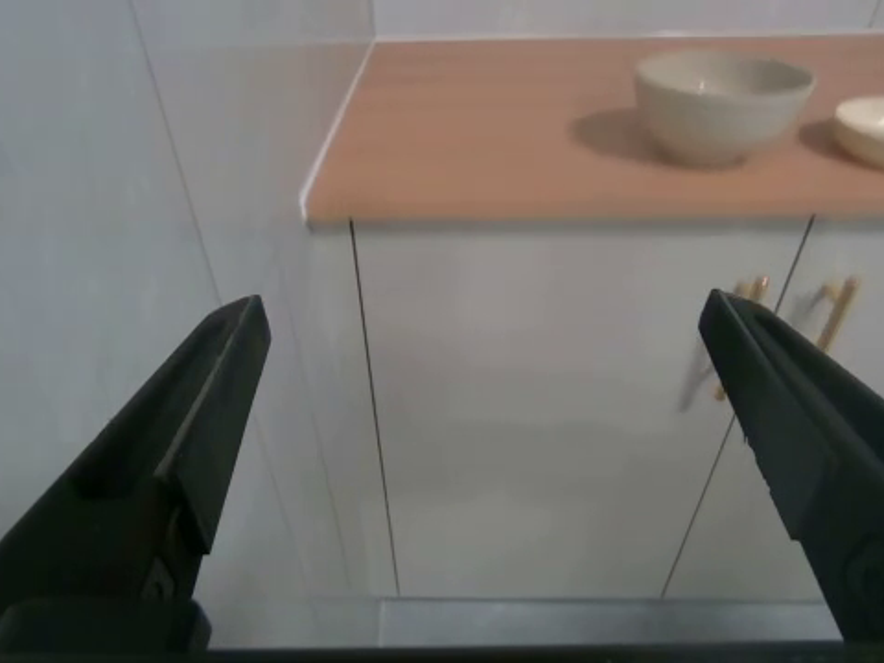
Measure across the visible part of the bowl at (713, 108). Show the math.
Physical size ≈ 12.7 cm
Edge pixels: (638, 108), (803, 108)
Size in the image = 803 − 638 = 165 px
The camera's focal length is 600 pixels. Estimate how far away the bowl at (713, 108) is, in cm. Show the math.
Depth = focal length × physical size ÷ size in the image = 600 × 12.7 ÷ 165 = 46.2 cm
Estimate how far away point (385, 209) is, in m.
0.458
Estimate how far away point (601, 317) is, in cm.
55.4
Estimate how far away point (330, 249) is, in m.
0.497
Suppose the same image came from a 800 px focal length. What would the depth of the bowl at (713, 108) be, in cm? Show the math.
Depth = focal length × physical size ÷ size in the image = 800 × 12.7 ÷ 165 = 61.6 cm
